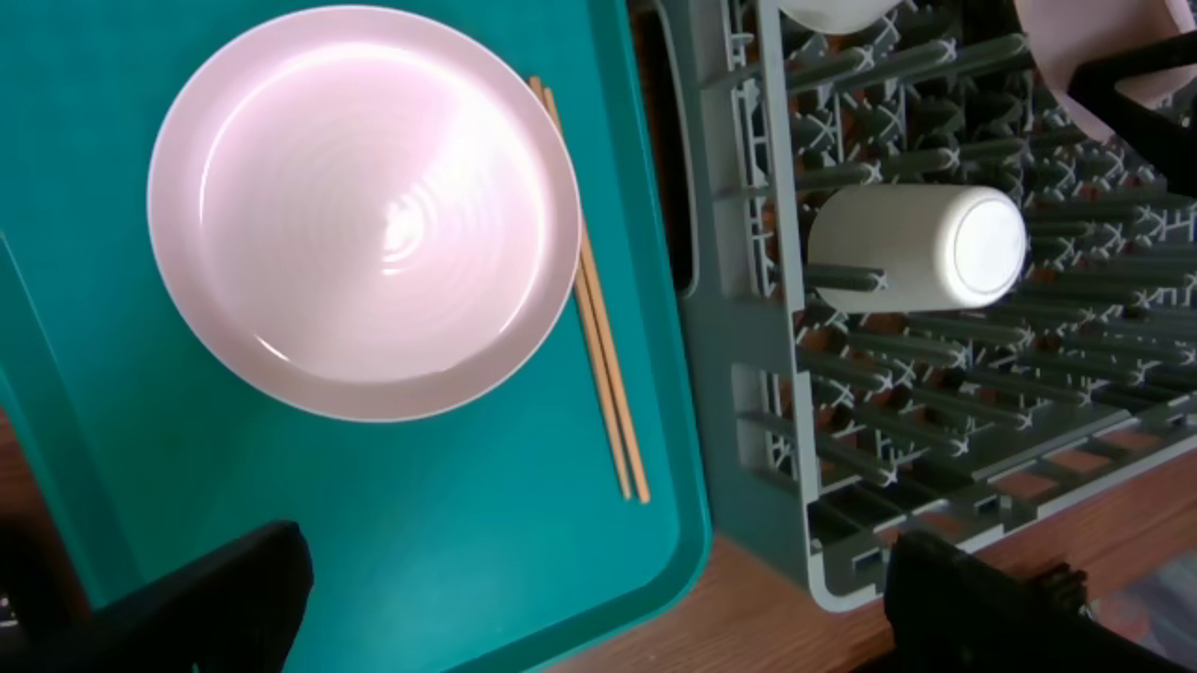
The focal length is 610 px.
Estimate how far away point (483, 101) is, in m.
0.295
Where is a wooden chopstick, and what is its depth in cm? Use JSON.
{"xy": [595, 324], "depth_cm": 33.9}
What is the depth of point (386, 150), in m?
0.287
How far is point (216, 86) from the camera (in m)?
0.248
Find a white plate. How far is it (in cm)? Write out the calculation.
Location: (367, 215)
Opposite edges: (148, 214), (578, 214)
Size in pixels = 578 - 148 = 430 px
True size ≈ 18.6 cm
Depth = focal length × true size / size in pixels = 610 × 18.6 / 430 = 26.4 cm
